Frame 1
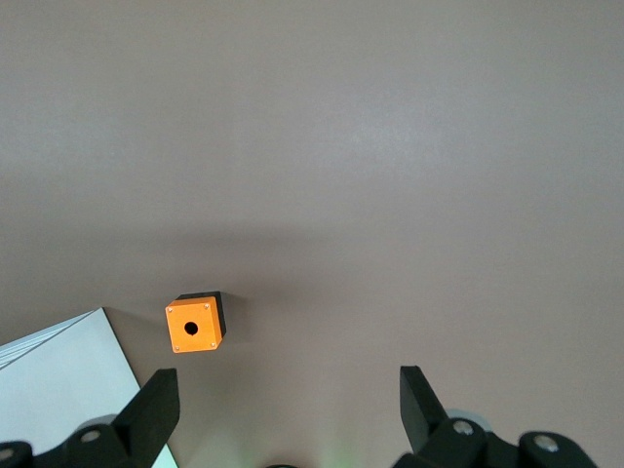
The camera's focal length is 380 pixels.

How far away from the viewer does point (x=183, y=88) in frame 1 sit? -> 59.9 cm
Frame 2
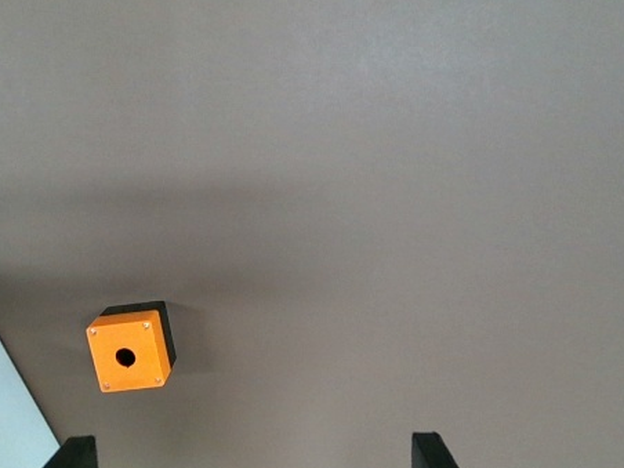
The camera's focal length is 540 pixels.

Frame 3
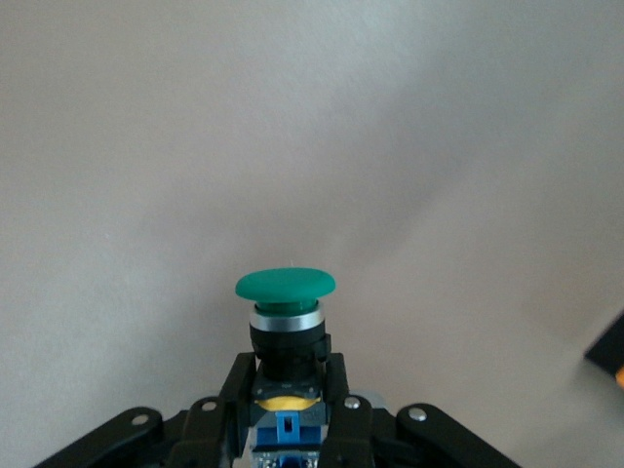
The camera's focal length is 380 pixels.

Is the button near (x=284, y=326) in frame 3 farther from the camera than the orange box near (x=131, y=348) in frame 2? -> no
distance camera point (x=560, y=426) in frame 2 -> 66.7 cm
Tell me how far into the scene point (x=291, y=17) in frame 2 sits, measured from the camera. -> 55.0 cm
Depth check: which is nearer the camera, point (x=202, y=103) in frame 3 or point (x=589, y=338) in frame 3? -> point (x=202, y=103) in frame 3
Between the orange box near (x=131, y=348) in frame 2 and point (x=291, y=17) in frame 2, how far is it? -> 38.8 cm
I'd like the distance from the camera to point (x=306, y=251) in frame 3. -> 28.0 cm
